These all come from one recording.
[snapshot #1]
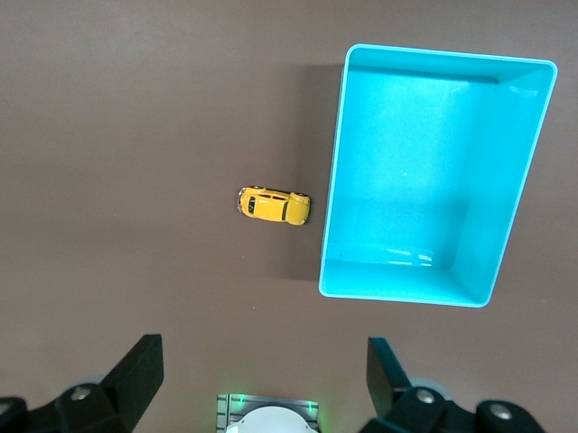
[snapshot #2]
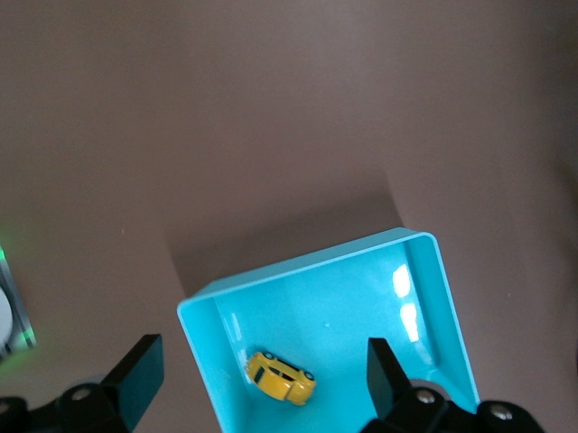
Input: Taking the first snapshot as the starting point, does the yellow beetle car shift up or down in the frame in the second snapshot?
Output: down
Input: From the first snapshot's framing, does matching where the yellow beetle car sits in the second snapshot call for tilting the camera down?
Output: no
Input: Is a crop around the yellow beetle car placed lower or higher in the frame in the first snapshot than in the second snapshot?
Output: higher
